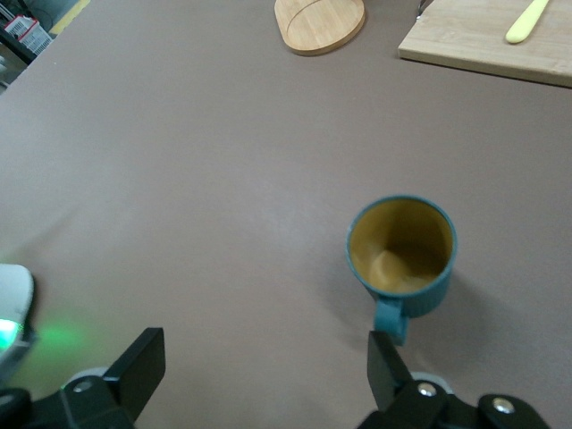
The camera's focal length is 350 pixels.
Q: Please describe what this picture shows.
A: A robotic gripper is positioned above a greyish-brown tabletop that holds a mug, wooden boards, a pale green utensil and a partly visible white device with a green light.
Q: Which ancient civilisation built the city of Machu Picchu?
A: The Inca civilisation.
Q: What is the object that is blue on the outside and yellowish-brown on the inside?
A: It is a mug with a handle.
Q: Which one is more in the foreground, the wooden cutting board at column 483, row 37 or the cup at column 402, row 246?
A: The cup
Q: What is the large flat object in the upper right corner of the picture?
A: A wooden board.
